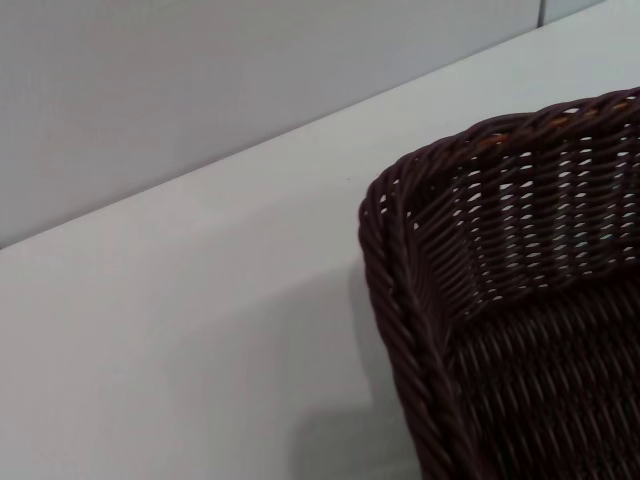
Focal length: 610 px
Operator: How far away does the surface at x=531, y=26 sit from the point where this was shot? Measure in mm. Answer in JSON.
Robot: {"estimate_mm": 537}
Operator: Which would the camera see as farther away: the surface at x=606, y=380 or the surface at x=57, y=176? Answer in JSON.
Robot: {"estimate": "surface at x=57, y=176"}
Operator: Find the depth of the surface at x=575, y=38. Measure in mm. Answer in JSON.
Robot: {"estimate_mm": 524}
Operator: For this image, determine the depth of the surface at x=613, y=301. Measure in mm. Answer in JSON.
Robot: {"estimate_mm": 384}
Operator: Would the surface at x=180, y=444 be more than 540 mm from the camera in this shot? Answer in JSON.
Robot: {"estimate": false}
